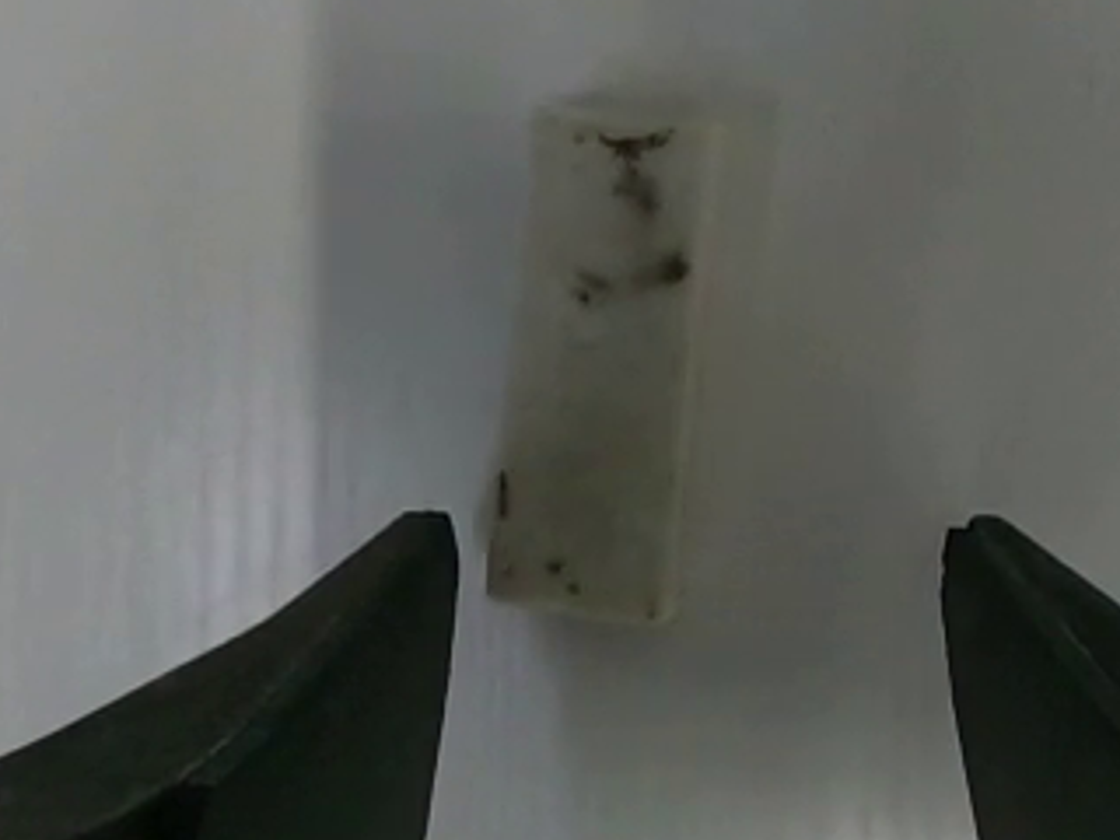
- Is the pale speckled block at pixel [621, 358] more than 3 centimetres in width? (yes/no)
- No
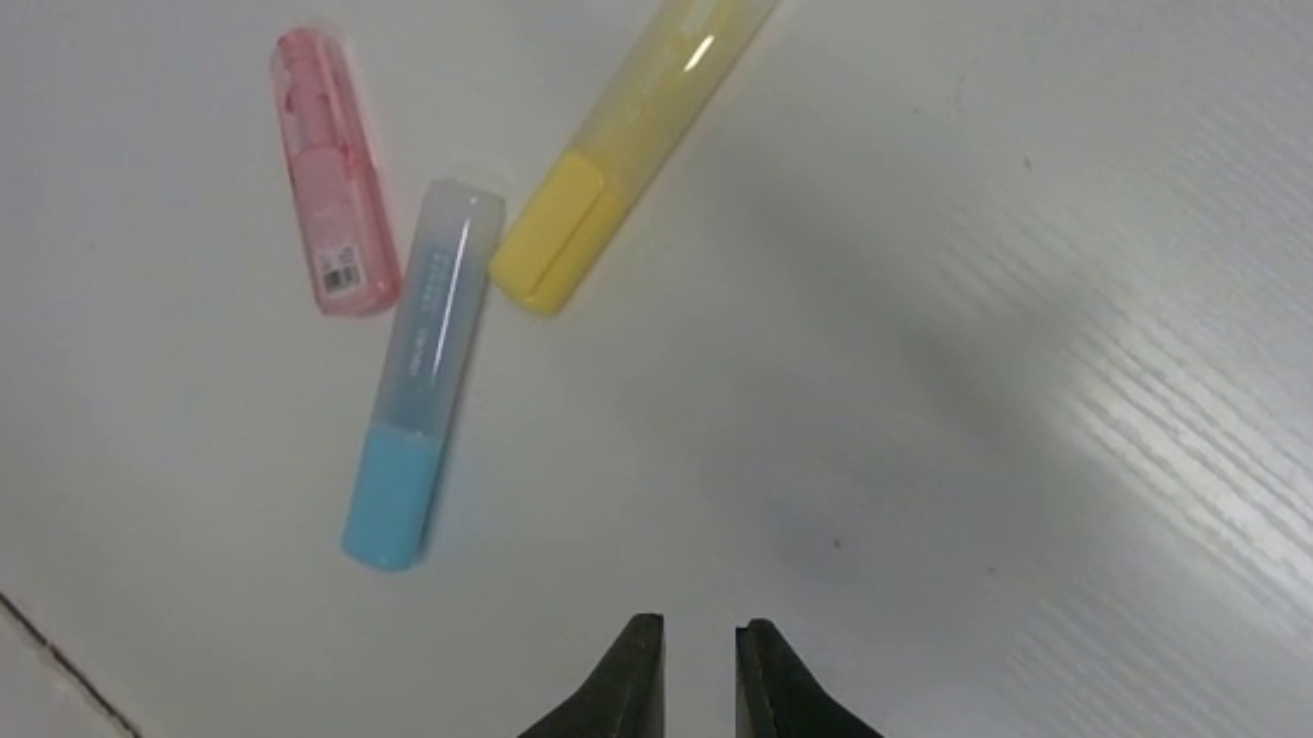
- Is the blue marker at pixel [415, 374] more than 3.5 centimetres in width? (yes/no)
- No
